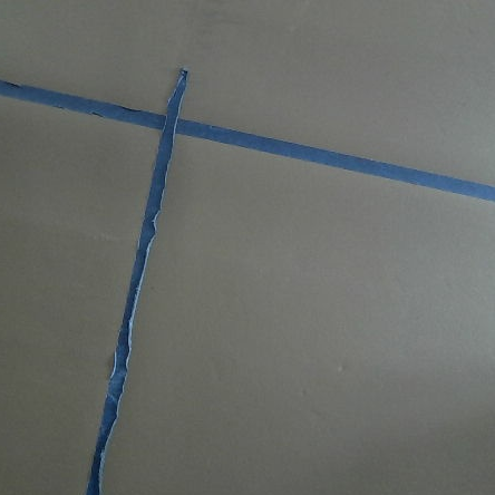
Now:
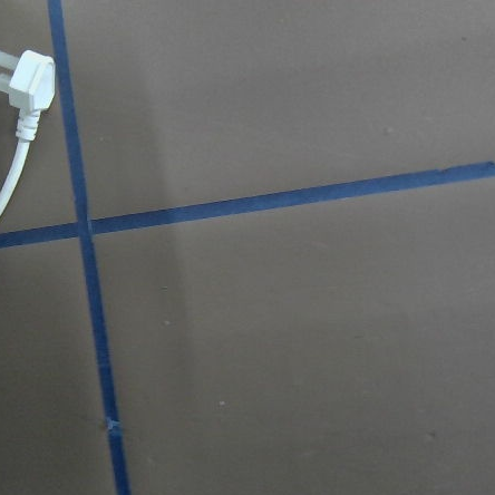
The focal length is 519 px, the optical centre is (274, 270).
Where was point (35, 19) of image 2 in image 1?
out of view
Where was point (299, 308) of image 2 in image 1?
out of view
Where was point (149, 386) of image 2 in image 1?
out of view
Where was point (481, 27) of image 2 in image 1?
out of view
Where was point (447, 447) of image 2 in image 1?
out of view
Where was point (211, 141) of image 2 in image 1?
out of view
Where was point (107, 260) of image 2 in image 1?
out of view
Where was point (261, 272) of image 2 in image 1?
out of view
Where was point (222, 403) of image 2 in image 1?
out of view
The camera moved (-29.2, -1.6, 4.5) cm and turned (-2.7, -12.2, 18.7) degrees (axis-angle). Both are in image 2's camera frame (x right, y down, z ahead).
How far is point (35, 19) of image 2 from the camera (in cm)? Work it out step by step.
Match in image 1: out of view, so can't triangulate
Depth ≈ 35.2 cm
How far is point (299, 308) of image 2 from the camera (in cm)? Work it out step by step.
Match in image 1: out of view, so can't triangulate
Depth ≈ 33.2 cm
